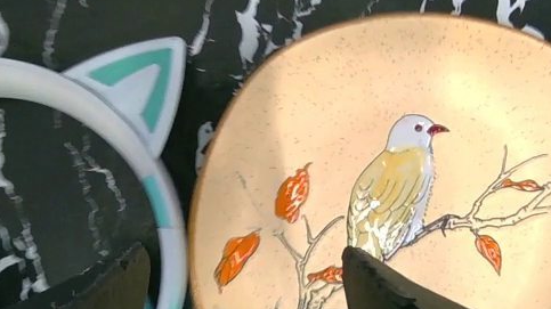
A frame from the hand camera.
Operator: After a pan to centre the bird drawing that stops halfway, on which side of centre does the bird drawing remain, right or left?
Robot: Right.
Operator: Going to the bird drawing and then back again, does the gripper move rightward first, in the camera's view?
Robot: Yes.
